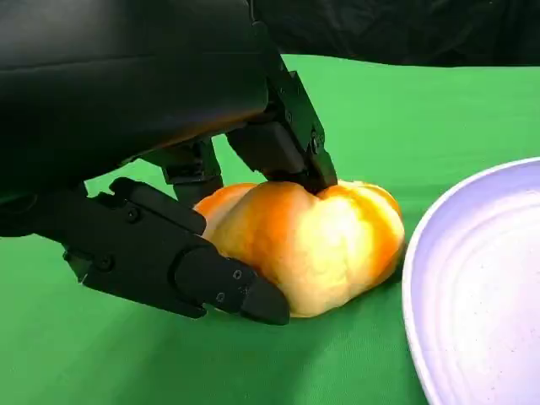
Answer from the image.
the spot at pixel 486,271 camera distance	139 mm.
depth to the roll @ 312,245	118 mm.
the spot at pixel 231,287 camera depth	100 mm.
